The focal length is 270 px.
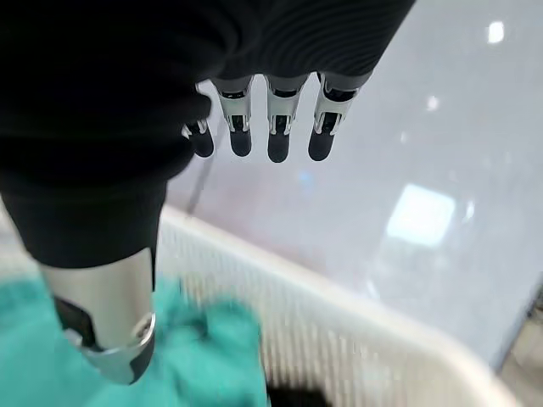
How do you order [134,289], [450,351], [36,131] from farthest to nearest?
[450,351]
[134,289]
[36,131]

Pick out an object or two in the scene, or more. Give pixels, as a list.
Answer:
- teal cloth (213,357)

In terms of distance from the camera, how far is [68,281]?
6.1 centimetres

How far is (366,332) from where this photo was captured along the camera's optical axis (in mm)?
188

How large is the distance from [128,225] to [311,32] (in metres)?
0.06

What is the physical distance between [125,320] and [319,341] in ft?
0.54

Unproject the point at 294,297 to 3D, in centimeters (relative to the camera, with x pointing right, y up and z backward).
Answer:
(2.7, -6.1, -20.0)

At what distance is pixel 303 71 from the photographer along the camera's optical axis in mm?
79

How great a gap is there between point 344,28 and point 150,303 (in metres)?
0.09

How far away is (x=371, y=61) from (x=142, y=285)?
9.1cm

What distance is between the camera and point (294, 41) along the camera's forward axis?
0.07 metres

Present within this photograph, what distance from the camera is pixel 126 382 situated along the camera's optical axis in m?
0.09

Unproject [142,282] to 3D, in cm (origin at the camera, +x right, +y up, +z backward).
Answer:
(-3.1, -1.8, -7.1)

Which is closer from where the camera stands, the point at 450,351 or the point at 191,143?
the point at 191,143

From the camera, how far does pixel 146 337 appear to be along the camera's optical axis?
80mm

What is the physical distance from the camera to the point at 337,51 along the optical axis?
0.231ft

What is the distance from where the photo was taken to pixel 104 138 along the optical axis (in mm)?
48

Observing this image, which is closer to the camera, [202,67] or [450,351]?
[202,67]
